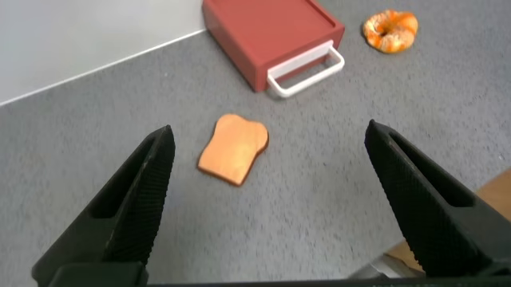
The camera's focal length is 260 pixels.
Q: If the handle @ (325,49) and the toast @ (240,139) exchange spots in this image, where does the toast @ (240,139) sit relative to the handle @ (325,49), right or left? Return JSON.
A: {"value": "right"}
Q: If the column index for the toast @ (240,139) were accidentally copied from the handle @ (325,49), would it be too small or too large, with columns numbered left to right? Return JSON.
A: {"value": "too large"}
